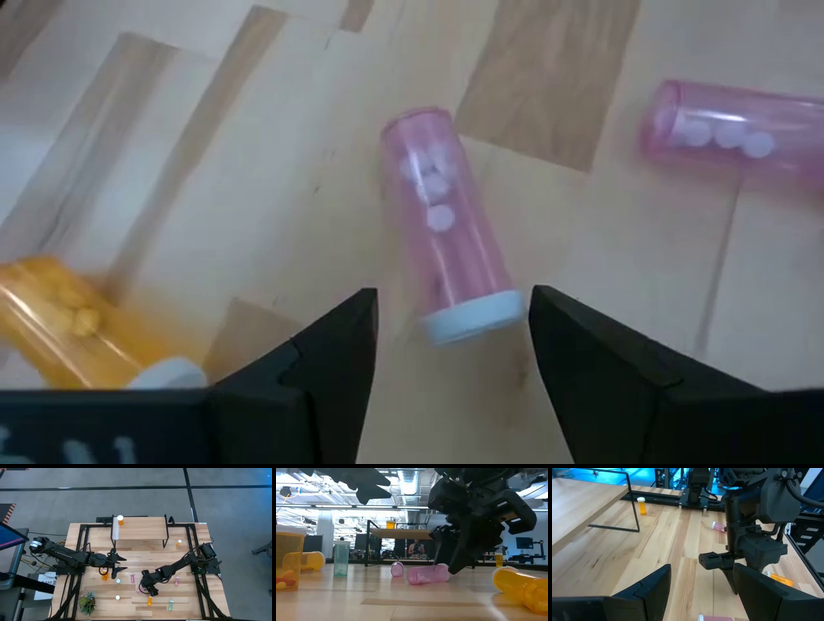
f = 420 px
Projected onto the approach axis, the distance from the fingertips to the pink medicine bottle @ (441, 246) comes to 1.9 cm.
The lateral shift required before the jaws line up with the pink medicine bottle @ (441, 246) is 0.3 cm to the left.
